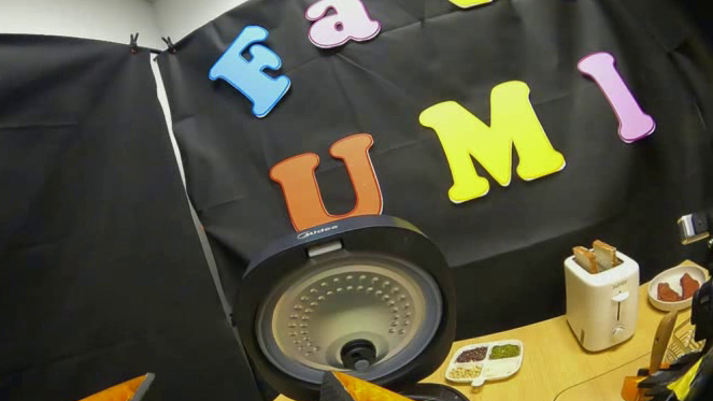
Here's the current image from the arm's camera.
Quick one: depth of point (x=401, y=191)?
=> Close to 88.4 centimetres.
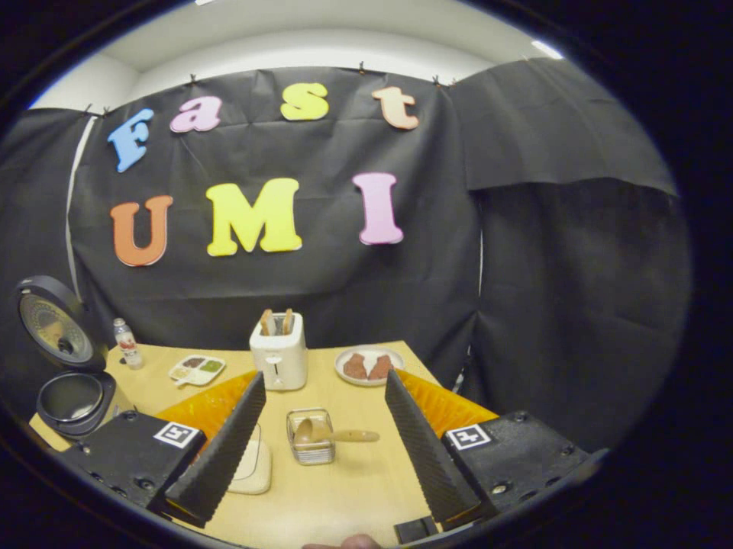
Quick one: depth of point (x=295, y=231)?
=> Close to 84.5 centimetres.
